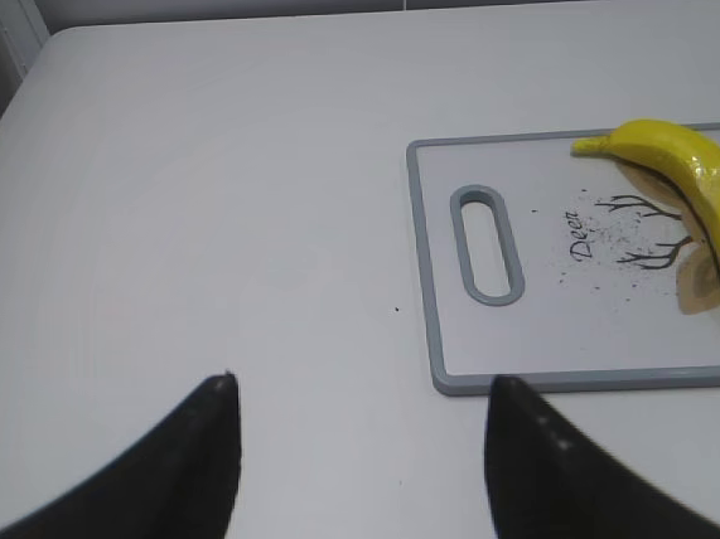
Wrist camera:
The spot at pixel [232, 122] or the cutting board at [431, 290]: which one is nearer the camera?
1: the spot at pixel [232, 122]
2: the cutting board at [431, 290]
2
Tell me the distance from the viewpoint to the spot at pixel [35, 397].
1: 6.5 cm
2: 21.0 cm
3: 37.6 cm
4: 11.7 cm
3
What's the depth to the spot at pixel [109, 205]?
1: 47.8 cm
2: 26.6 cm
1
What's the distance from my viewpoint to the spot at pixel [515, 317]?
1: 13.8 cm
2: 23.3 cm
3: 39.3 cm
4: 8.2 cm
3
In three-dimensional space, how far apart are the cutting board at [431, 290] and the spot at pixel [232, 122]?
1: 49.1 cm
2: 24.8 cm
2
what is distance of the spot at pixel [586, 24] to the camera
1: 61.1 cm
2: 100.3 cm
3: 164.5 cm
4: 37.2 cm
1
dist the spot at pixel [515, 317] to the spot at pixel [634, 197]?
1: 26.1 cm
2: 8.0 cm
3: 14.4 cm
3
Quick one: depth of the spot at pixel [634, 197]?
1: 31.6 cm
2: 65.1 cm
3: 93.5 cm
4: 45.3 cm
4
